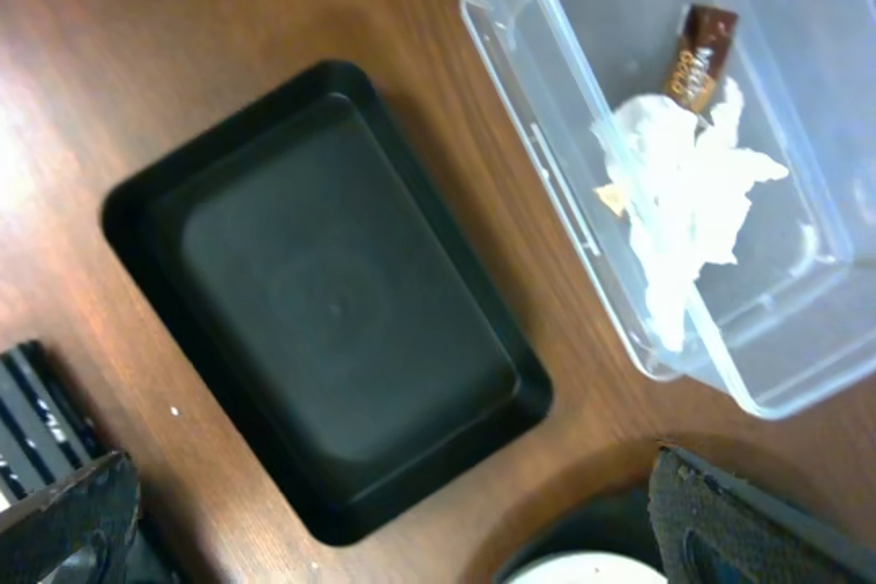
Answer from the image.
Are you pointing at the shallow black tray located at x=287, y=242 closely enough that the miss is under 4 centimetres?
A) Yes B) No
B) No
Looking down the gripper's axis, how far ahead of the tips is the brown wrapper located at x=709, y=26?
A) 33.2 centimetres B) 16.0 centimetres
A) 33.2 centimetres
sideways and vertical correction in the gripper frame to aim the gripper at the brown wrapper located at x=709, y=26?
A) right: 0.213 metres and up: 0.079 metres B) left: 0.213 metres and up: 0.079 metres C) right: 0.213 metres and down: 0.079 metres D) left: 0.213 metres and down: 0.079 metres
A) right: 0.213 metres and up: 0.079 metres
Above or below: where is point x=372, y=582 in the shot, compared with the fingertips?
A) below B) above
A) below
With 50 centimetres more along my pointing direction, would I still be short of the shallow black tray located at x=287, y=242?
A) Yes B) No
B) No
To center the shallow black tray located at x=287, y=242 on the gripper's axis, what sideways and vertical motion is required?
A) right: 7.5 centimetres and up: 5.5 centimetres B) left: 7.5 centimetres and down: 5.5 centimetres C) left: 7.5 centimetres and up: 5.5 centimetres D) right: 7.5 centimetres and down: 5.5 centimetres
B) left: 7.5 centimetres and down: 5.5 centimetres
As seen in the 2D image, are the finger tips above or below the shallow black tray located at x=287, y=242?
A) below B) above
A) below
